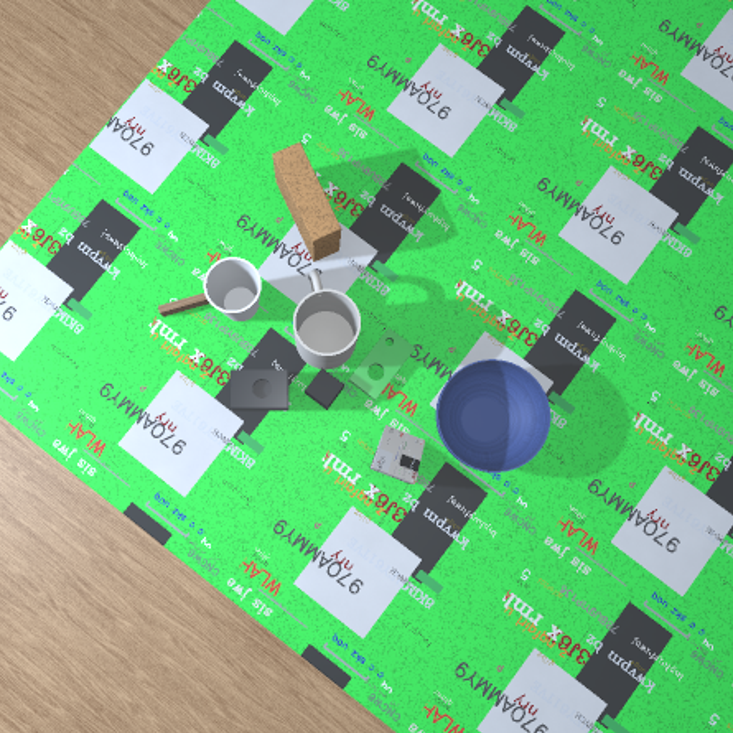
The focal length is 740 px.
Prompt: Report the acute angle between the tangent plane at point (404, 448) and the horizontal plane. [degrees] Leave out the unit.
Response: 44

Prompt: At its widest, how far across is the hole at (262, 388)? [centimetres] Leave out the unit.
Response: 2.4

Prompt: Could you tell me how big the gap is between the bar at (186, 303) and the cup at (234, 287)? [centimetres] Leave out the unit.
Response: 1.2

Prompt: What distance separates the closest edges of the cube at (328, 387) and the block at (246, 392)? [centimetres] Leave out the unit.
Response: 2.1

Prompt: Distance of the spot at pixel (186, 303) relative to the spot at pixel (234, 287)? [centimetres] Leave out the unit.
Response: 6.6

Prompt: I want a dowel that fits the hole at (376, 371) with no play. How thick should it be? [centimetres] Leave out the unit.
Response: 2.2

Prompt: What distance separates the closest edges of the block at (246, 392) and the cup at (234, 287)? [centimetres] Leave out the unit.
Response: 6.4

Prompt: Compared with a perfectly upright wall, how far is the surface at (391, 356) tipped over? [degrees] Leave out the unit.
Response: 89

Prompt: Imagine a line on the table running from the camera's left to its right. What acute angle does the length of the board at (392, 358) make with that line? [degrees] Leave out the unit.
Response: 53

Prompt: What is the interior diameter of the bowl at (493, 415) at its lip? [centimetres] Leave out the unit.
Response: 13.4

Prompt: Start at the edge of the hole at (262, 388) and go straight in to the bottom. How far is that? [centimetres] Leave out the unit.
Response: 0.8

